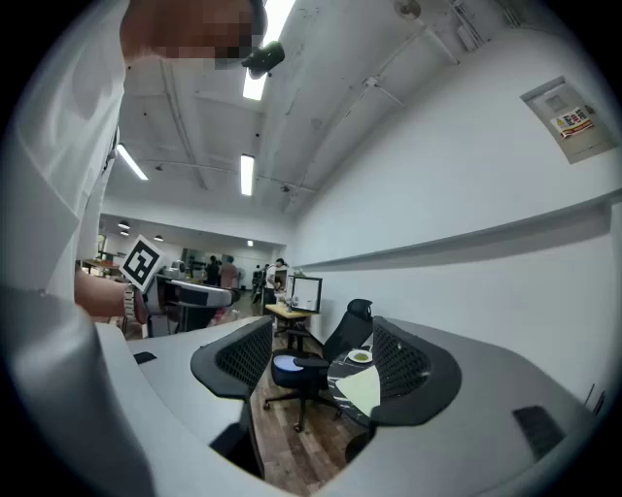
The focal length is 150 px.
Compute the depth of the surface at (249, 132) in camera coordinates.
2.03 metres.

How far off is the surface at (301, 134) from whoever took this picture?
1.97 metres.

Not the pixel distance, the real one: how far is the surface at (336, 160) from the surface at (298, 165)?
0.83 metres.

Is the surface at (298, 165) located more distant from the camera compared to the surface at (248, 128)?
Yes.

